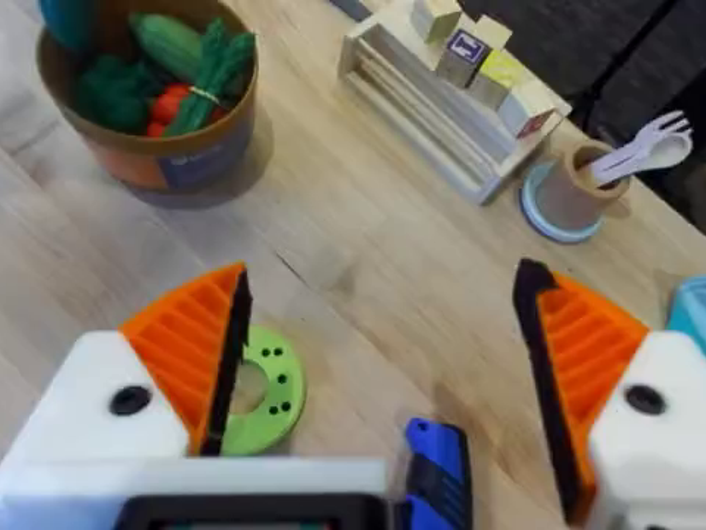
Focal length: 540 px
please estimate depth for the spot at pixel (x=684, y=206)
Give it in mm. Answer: 1534
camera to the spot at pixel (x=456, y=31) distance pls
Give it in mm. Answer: 441
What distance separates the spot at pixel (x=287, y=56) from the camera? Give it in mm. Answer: 504
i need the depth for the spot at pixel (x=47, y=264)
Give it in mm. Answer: 400
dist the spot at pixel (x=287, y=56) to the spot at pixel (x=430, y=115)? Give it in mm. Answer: 147
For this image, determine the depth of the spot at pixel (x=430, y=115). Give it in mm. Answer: 475
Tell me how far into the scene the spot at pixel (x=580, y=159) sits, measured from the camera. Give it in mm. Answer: 445
